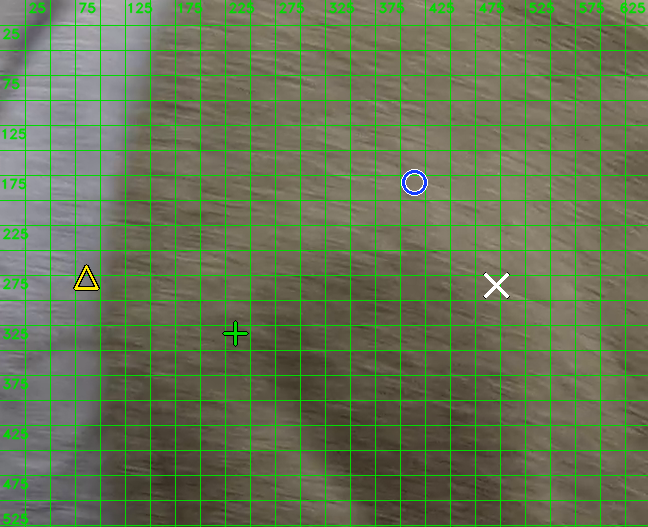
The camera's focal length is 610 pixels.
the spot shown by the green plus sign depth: 10 cm
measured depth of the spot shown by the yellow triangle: 11 cm
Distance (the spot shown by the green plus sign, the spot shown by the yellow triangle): 3 cm
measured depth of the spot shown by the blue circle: 12 cm
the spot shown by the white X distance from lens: 11 cm
